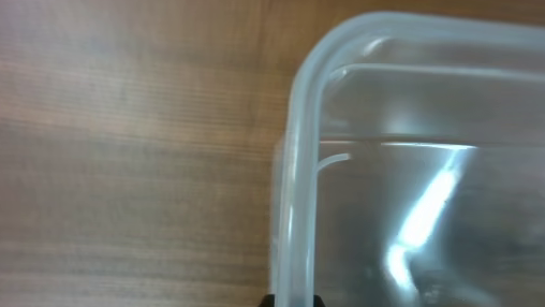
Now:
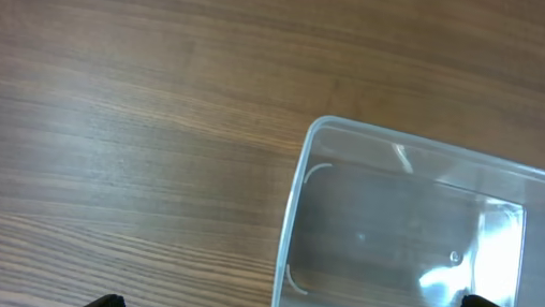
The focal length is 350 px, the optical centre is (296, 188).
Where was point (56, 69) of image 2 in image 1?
out of view
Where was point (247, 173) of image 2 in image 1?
[118, 191]
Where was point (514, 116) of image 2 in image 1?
out of view
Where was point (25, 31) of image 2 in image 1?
out of view
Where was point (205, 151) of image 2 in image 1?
[37, 159]
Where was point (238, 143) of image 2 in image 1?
[94, 137]
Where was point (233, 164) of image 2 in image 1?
[91, 178]
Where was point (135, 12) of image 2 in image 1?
out of view
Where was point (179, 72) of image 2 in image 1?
out of view
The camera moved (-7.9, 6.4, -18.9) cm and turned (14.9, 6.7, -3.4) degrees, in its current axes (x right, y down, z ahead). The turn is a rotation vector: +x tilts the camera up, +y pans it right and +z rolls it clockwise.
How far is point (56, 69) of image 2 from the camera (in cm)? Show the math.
Same point in image 1: out of view, so can't triangulate
Depth by eye ~ 35.8 cm
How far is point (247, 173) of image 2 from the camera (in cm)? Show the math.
Same point in image 1: (118, 191)
Lens distortion: small
Without the rotation = (118, 191) rotated by (-14.9, -6.7, 3.4) degrees = (53, 275)
Disparity in x = 53 - 247 = -194 px
Pixels from centre = 53 - 296 = -243 px
Depth = (focal length * move right - pixels from centre * move ahead) / disparity = (350 * (-7.9) - (-243) * (-18.9)) / (-194) = (-2765 - 4592.7) / (-194) = -7357.7 / (-194) = 37.9 cm
